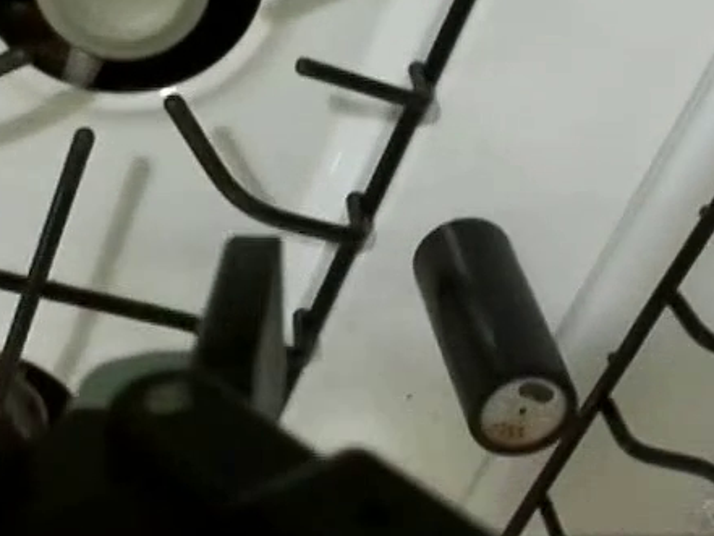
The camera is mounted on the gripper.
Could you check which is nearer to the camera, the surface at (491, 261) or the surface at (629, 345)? The surface at (491, 261)
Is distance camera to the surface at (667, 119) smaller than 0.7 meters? Yes
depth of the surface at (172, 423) 0.113 meters
